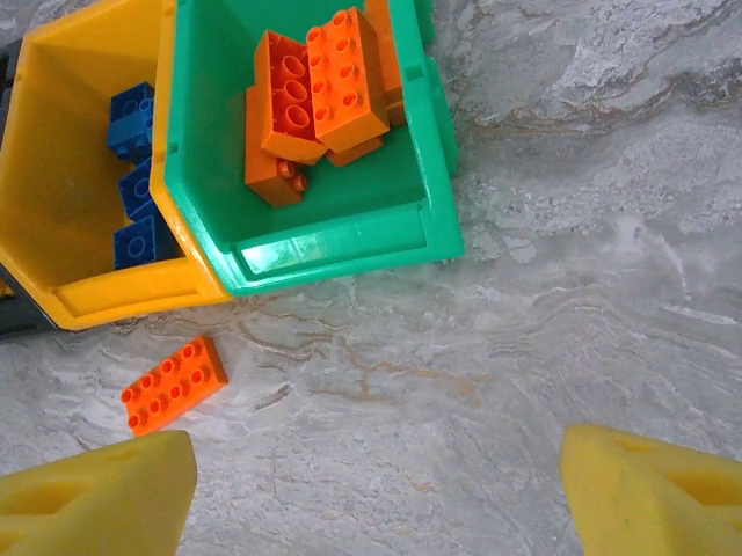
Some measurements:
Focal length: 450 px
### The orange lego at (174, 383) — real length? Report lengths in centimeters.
close to 6.3 cm

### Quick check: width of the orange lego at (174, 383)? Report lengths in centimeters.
Looks like 3.2 cm.

